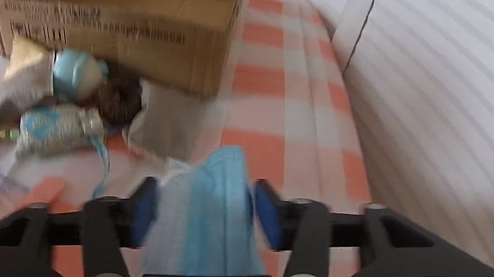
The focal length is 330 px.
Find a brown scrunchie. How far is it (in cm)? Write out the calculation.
Location: (120, 94)
Endpoints: (96, 101), (141, 100)
Size in the image = √((141 - 96)² + (101 - 100)²) = 45 px
Actual size ≈ 4.0 cm
Distance from the camera = focal length × actual size / size in the image = 330 × 4.0 / 45 = 29.3 cm
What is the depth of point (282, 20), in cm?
48.5
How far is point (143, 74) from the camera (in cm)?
30.9
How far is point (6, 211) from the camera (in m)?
0.196
